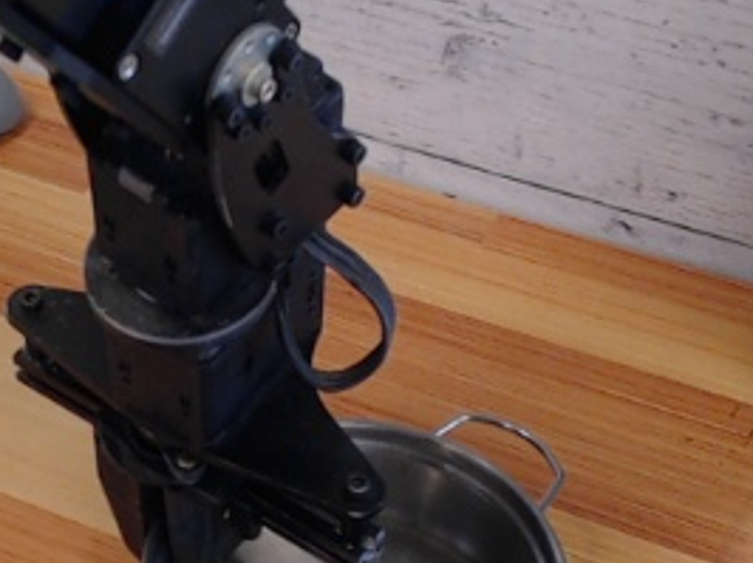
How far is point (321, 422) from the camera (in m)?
0.38
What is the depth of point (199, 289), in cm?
33.5
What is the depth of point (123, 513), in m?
0.42
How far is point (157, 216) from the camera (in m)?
0.32
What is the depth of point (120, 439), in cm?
40.1
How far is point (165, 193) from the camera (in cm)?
32.0
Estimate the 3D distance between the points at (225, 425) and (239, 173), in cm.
9.0
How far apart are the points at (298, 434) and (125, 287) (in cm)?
5.8
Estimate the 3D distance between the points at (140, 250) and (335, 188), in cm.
4.0
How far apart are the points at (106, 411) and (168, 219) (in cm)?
9.2
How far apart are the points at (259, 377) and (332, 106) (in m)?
0.07
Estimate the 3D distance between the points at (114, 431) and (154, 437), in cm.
2.0
